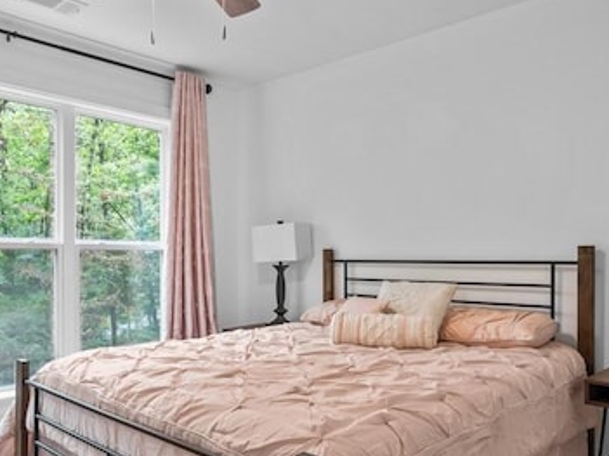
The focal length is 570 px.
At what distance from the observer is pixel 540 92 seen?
3304 mm

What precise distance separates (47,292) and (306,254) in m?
1.88

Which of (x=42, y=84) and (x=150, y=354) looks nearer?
(x=150, y=354)

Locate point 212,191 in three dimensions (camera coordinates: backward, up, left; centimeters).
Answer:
(-460, 29, 77)

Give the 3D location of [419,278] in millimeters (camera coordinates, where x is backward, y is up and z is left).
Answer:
(-3722, -330, -725)

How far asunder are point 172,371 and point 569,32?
2.71m

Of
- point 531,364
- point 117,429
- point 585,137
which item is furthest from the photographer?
point 585,137

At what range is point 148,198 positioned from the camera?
14.1 feet

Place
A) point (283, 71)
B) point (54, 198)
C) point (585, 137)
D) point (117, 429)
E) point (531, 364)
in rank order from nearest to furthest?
point (117, 429) → point (531, 364) → point (585, 137) → point (54, 198) → point (283, 71)

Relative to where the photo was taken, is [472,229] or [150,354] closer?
[150,354]

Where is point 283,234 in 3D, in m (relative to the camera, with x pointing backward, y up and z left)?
(-4.22, -0.06, 0.17)

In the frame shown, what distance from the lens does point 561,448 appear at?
2.61m

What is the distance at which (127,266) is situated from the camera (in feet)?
13.5

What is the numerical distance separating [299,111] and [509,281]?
6.75 ft

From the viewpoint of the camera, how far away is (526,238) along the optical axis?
332 cm

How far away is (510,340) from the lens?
2.87m

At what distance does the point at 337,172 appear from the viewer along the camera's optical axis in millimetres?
4225

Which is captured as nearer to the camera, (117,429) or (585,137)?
(117,429)

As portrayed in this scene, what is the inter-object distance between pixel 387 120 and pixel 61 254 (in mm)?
2391

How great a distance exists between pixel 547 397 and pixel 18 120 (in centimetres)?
340

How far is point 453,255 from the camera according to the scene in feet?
11.8

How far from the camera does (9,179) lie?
11.5ft

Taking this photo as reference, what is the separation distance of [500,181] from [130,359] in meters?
2.31
